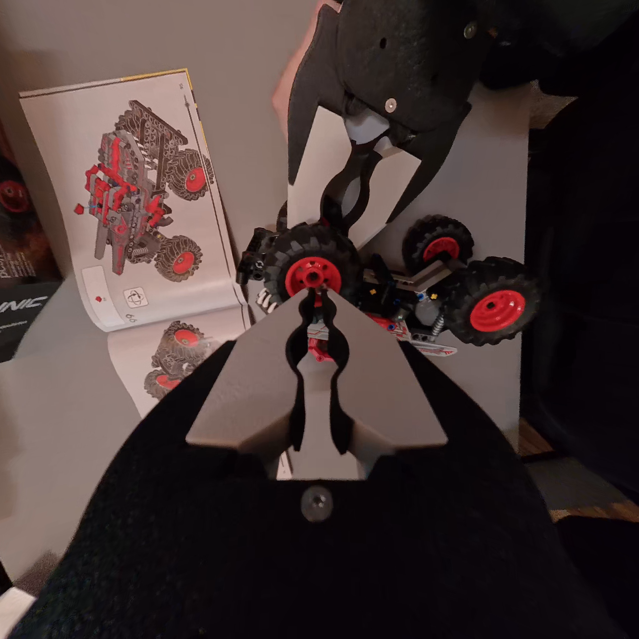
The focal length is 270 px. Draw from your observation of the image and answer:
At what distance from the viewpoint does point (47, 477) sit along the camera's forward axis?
26.6 centimetres

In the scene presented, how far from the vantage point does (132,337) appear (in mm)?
242

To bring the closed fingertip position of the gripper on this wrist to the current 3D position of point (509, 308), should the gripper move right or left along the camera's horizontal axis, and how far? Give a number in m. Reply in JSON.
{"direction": "right", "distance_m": 0.117}

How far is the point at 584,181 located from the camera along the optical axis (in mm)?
229

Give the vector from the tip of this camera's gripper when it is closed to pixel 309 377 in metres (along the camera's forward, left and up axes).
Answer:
(0.124, 0.011, -0.075)

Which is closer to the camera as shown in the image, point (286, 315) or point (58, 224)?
point (286, 315)

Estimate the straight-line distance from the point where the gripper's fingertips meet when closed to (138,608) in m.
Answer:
0.130

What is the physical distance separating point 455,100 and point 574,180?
0.611 feet

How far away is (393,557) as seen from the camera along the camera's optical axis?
0.043m

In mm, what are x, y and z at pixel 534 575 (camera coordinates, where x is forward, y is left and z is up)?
(42, -34, -40)

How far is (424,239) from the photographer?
0.733 ft

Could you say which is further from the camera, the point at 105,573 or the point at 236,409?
the point at 236,409

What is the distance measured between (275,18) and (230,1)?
0.035 meters

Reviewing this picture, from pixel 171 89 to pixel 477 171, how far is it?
0.272 metres

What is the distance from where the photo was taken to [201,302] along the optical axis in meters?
0.239

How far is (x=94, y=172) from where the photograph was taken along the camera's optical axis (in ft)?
0.718

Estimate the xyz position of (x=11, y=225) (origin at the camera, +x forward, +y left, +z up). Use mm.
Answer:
(197, 226, 69)

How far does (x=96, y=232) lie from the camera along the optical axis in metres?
0.223

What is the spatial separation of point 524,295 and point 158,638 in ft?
0.631

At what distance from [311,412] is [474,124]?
0.316 m

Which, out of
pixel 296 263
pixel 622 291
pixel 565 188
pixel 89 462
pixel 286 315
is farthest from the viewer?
pixel 89 462

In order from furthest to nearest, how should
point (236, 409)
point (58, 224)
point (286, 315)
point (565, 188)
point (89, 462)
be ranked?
point (89, 462) > point (565, 188) > point (58, 224) > point (286, 315) > point (236, 409)

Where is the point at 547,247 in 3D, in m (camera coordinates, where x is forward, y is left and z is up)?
(0.265, -0.226, 0.071)

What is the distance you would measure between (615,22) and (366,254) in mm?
194

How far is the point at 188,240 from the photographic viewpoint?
22.9 cm

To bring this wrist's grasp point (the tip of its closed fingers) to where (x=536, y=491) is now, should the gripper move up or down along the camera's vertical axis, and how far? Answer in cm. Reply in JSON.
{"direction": "down", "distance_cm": 5.0}

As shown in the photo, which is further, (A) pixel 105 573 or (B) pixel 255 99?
(B) pixel 255 99
